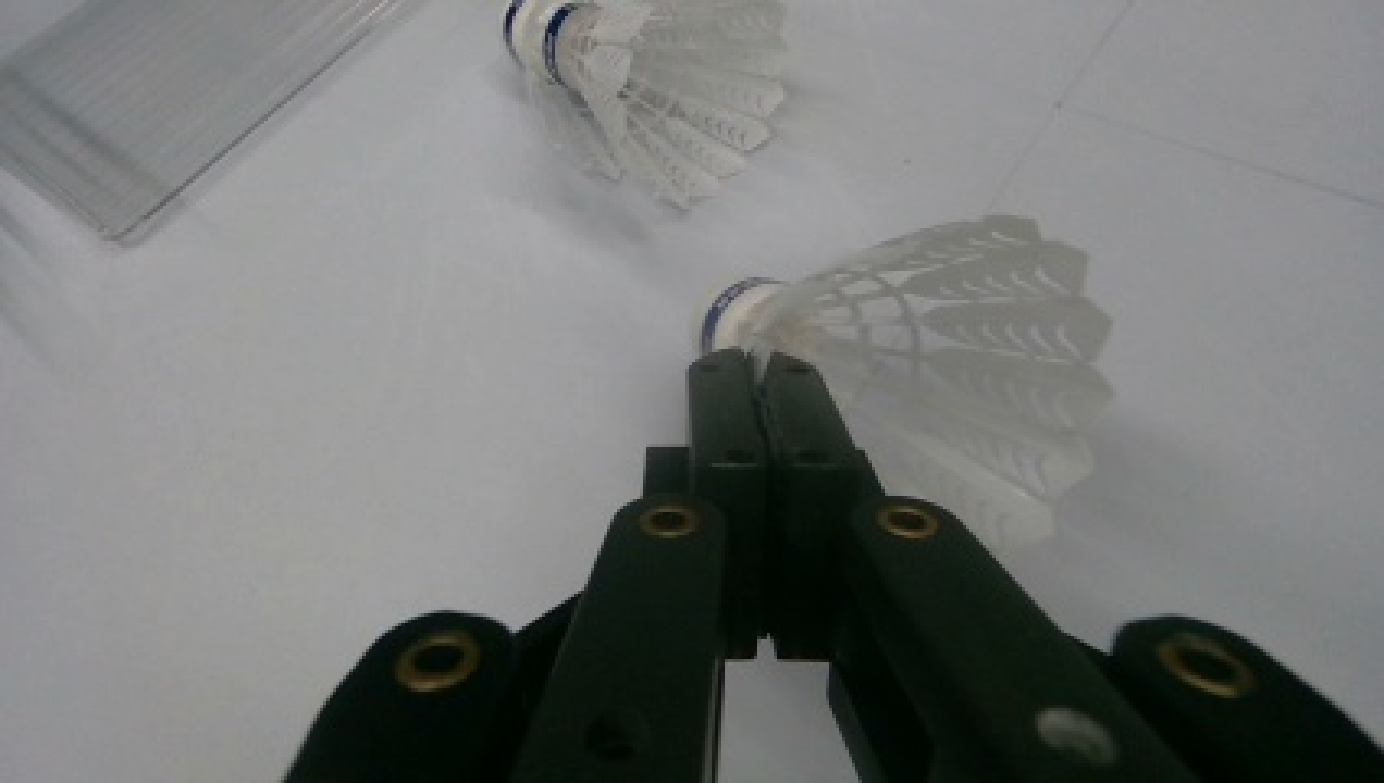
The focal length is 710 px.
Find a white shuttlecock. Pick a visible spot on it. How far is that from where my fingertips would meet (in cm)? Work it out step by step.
Where the fingertips would meet: at (746, 432), depth ≈ 11.2 cm
White shuttlecock: at (654, 89), depth ≈ 23.3 cm
Ahead = object depth - fingertip depth = 23.3 - 11.2 = 12.1 cm
Right of the fingertips ≈ -2.1 cm
Down from the fingertips ≈ -10.6 cm
Straight-line distance = √(ahead² + right² + down²) = √(12.1² + (-2.1)² + (-10.6)²) = 16.2 cm
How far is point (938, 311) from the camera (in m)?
0.142
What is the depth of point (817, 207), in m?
0.206
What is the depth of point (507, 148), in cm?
23.7
